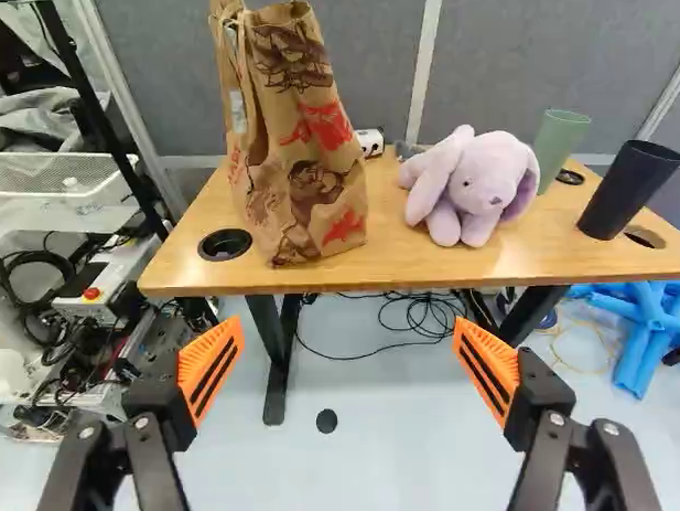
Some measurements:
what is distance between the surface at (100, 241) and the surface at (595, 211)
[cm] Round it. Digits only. 120
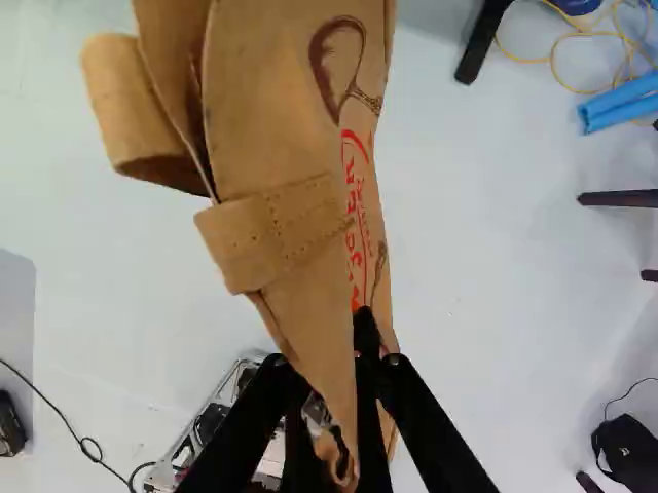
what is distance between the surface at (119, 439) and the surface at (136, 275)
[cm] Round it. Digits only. 85
